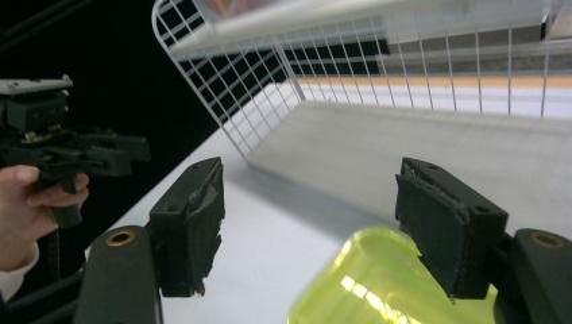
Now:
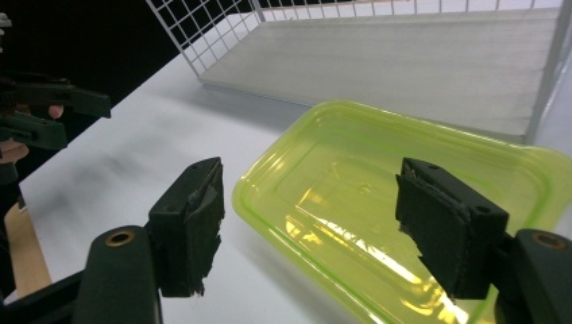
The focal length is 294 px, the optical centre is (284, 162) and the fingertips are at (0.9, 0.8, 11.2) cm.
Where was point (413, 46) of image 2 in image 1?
[455, 151]
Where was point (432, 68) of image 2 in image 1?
[477, 181]
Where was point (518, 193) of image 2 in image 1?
out of view
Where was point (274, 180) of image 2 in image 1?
[324, 315]
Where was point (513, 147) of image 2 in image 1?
out of view
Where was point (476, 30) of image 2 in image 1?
[522, 139]
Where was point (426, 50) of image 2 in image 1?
[470, 158]
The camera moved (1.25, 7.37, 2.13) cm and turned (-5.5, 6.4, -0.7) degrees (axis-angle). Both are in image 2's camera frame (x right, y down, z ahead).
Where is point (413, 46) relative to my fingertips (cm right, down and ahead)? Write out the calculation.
Match in image 1: (455, 151)
Lens distortion: small
With the camera's turn undone = (455, 151) rotated by (5.5, -6.4, 0.7) degrees = (415, 126)
Disparity in y = 126 - 46 = 80 px
Pixels from centre = 126 - 162 = -36 px
Depth = (focal length · move down - pixels from centre · move ahead) / disparity = (294 · 7.37 - (-36) · 2.13) / 80 = (2166.78 - (-76.68)) / 80 = 2243.46 / 80 = 28.0 cm
Right of the camera = (x - centre x) · depth / focal length = (413 - 284) · 28.0 / 294 = 12.3 cm
Down from the camera = (y - centre y) · depth / focal length = (46 - 162) · 28.0 / 294 = -11.0 cm
Offset = (right, down, depth) - fingertips = (12.3, -11.0, 28.0) - (0.9, 0.8, 11.2) = (11.4, -11.8, 16.8) cm
Between the fingers? no
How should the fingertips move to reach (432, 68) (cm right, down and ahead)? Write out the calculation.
Match in image 1: (477, 181)
Lens distortion: small
With the camera's turn undone = (477, 181) rotated by (5.5, -6.4, 0.7) degrees = (433, 154)
Disparity in y = 154 - 68 = 86 px
Pixels from centre = 154 - 162 = -8 px
Depth = (focal length · move down - pixels from centre · move ahead) / disparity = (294 · 7.37 - (-8) · 2.13) / 86 = (2166.78 - (-17.04)) / 86 = 2183.82 / 86 = 25.4 cm
Right of the camera ≈ 12.8 cm
Down from the camera ≈ -8.3 cm
Offset = (right, down, depth) - fingertips = (12.8, -8.3, 25.4) - (0.9, 0.8, 11.2) = (11.9, -9.1, 14.2) cm
Between the fingers? no
